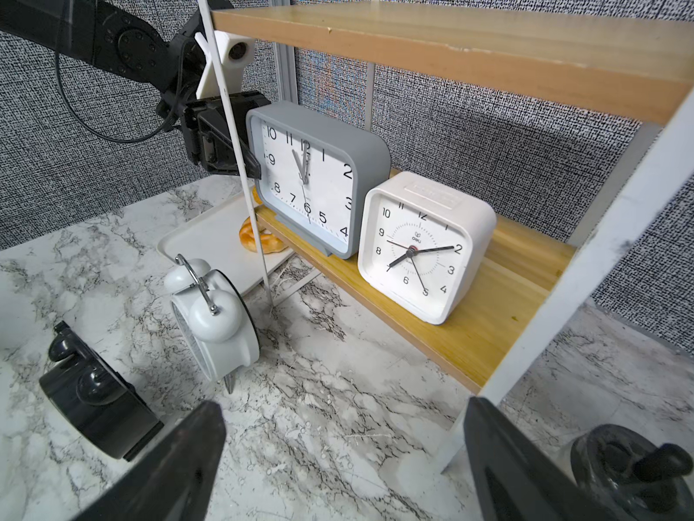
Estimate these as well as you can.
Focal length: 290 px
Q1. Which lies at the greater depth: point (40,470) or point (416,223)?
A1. The farther one is point (40,470).

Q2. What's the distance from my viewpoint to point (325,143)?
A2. Its depth is about 22.9 centimetres.

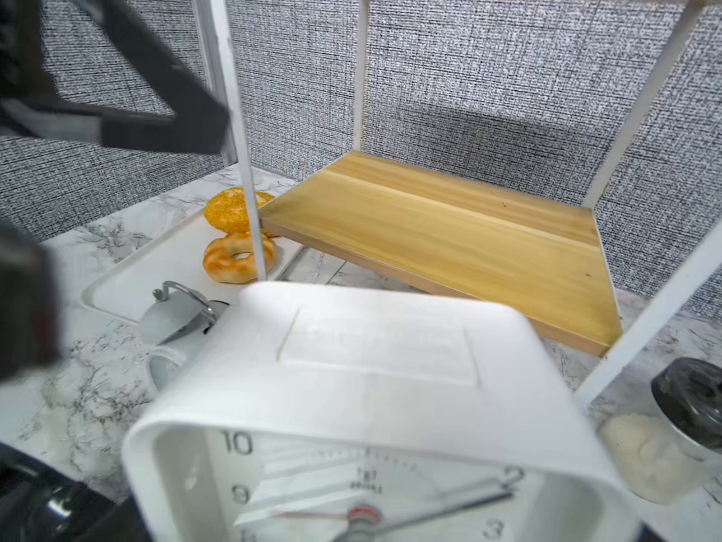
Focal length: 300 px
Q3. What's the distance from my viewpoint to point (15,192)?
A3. Its depth is about 50.6 centimetres.

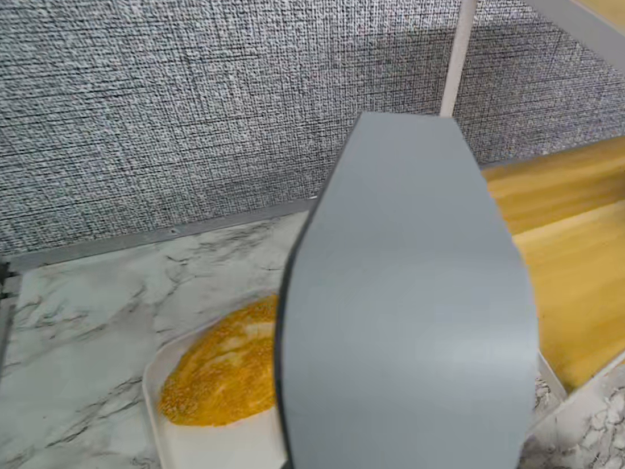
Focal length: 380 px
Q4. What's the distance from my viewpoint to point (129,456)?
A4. Its depth is about 35.9 centimetres.

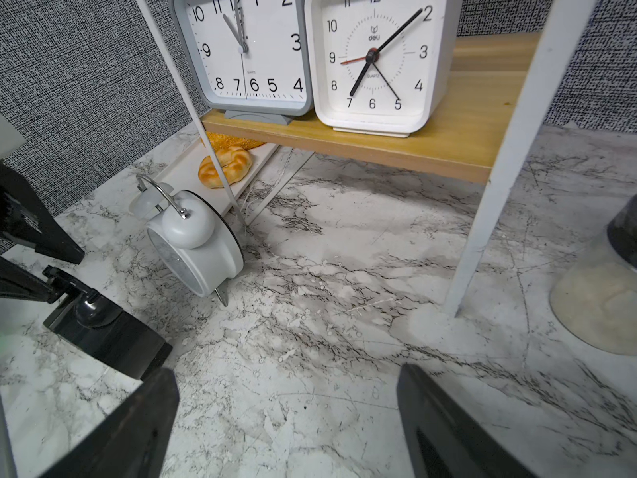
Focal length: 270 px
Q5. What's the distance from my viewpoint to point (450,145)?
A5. Its depth is about 18.4 centimetres.

